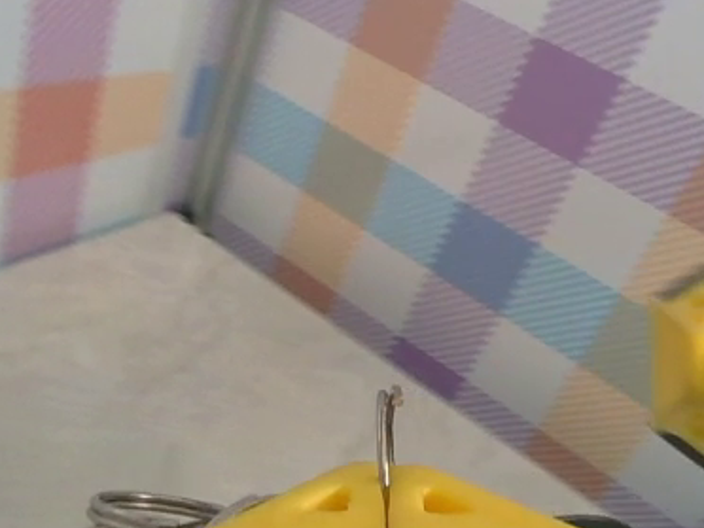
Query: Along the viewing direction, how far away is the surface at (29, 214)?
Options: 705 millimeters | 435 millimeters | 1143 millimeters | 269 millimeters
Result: 705 millimeters
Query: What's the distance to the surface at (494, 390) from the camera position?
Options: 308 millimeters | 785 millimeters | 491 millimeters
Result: 785 millimeters
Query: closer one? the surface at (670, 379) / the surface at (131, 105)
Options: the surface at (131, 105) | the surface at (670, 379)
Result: the surface at (670, 379)
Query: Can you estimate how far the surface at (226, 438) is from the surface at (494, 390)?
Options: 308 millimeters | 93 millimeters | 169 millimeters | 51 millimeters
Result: 308 millimeters
